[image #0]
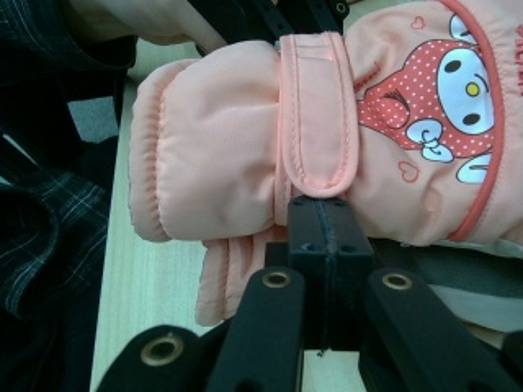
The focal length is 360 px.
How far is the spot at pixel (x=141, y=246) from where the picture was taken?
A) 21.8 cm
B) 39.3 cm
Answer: A
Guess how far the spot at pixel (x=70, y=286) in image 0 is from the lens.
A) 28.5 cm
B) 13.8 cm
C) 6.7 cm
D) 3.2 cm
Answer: A
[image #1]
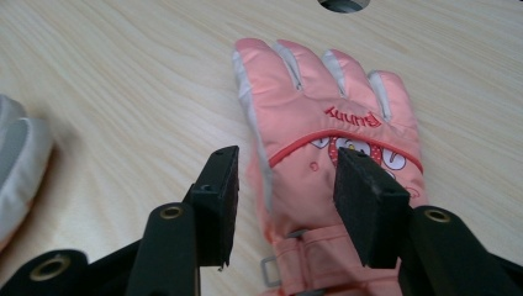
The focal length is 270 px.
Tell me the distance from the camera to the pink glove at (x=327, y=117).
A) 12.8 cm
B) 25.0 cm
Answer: A
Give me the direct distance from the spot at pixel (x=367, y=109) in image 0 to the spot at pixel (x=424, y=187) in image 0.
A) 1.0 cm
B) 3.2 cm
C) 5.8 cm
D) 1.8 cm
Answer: B
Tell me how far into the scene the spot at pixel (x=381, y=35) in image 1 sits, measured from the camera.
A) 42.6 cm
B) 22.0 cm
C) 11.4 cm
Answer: B
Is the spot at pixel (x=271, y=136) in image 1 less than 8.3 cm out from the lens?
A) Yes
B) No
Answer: B
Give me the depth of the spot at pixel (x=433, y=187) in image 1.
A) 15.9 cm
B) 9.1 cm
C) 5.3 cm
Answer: A
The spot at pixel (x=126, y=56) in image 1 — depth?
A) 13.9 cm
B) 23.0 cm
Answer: B
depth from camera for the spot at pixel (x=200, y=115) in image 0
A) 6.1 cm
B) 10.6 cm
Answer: B
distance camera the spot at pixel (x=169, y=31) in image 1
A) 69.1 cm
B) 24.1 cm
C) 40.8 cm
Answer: B
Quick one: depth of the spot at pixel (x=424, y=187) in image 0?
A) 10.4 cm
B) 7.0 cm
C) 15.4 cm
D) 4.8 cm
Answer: A
